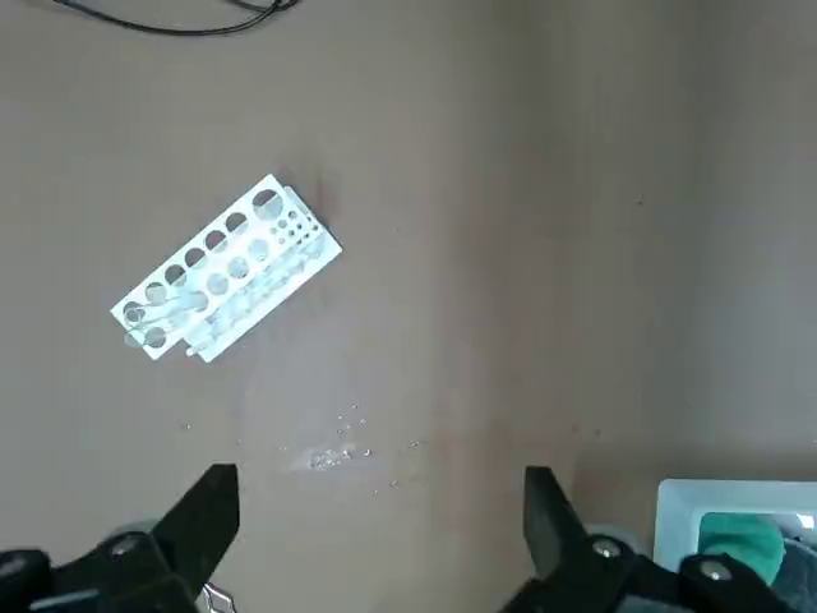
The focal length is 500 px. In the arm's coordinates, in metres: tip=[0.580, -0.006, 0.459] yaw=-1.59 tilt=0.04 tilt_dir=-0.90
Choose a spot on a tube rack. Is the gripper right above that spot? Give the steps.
Tube rack: pixel (226, 285)
Going straight down, the gripper lands at: (398, 317)
Error right in the image ≈ -0.176 m
Error up in the image ≈ 0.046 m
Image right, in the arm's axes = (cos(yaw), sin(yaw)) = (cos(-1.59), sin(-1.59)) = (-0.019, -1.000)
Image up, in the arm's axes = (-sin(yaw), cos(yaw)) = (1.000, -0.019)
Move = error right × image right + error up × image up = -0.176 × (-0.019, -1.000) + 0.046 × (1.000, -0.019) = (0.049, 0.175) m
New position = tip + move = (0.580, -0.006) + (0.049, 0.175) = (0.629, 0.169) m
Distance to move = √(0.049² + 0.175²) = 0.182 m
Lined up (within 0.02 m)? 0.182 ≥ 0.02, so no
